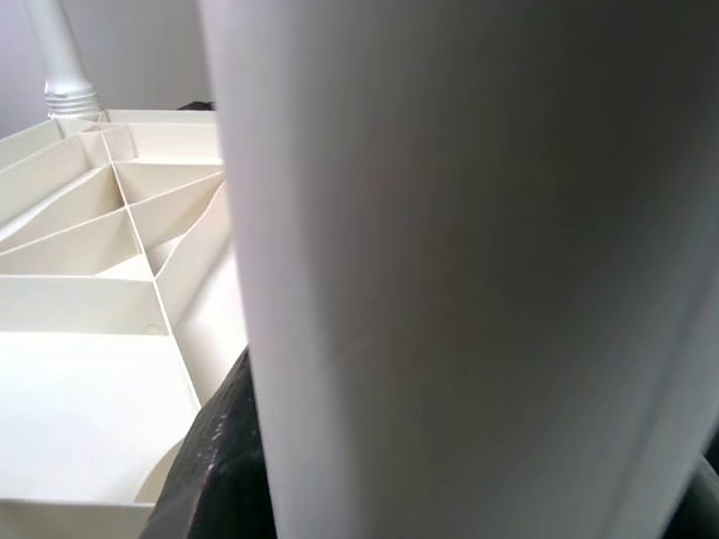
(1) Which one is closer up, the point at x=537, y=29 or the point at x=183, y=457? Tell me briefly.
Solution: Closer: the point at x=537, y=29
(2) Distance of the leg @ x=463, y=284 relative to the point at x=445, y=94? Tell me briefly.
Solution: It's about 1.9 centimeters.
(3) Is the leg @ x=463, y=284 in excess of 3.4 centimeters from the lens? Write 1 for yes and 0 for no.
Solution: 1
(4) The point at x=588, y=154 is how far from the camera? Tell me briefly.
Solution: Estimated at 4.6 centimeters.
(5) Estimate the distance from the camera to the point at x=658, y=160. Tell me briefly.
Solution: Maybe 4.6 centimeters.
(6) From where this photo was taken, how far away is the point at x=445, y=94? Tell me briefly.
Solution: Its depth is about 4.5 centimeters.
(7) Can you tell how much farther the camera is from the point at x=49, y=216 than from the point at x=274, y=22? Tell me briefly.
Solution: 26.4 centimeters behind.
